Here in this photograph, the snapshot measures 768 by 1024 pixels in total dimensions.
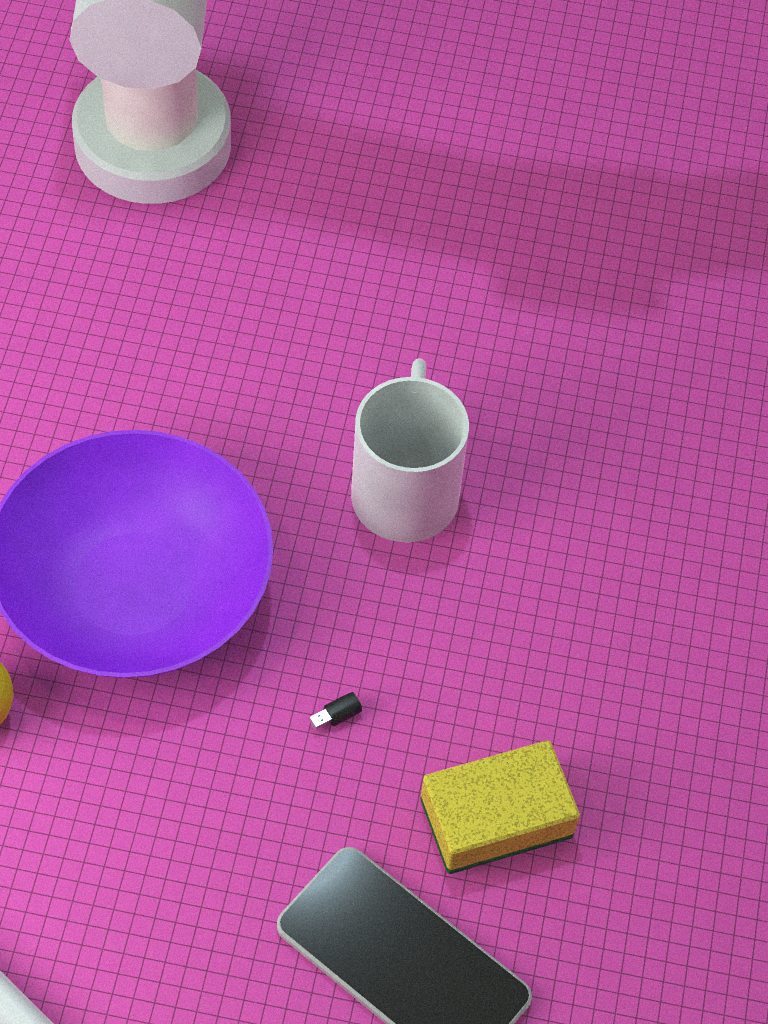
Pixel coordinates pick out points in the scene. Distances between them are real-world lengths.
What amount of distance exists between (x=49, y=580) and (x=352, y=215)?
0.384 m

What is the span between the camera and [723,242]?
1.682m

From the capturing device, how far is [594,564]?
1.530 meters

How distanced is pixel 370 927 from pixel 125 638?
0.259 meters

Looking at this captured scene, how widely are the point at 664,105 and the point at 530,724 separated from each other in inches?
21.92

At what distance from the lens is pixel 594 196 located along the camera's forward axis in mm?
1700

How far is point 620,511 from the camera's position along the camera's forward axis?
61.15 inches

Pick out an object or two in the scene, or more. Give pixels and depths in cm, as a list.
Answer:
- sponge [499, 806]: 139.4 cm
- mug [408, 439]: 155.4 cm

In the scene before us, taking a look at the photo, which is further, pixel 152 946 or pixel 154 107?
pixel 154 107

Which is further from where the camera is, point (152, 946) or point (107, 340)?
point (107, 340)

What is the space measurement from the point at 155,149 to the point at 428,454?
0.320 metres

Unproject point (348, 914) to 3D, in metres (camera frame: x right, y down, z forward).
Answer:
(-0.022, 0.250, 1.381)

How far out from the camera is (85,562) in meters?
1.508

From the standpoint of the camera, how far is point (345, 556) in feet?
5.002

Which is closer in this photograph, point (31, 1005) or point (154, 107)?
point (31, 1005)

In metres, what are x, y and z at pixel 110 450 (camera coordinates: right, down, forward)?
(-0.187, -0.042, 1.515)

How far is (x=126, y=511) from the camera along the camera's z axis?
1527 millimetres

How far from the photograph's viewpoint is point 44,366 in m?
1.596
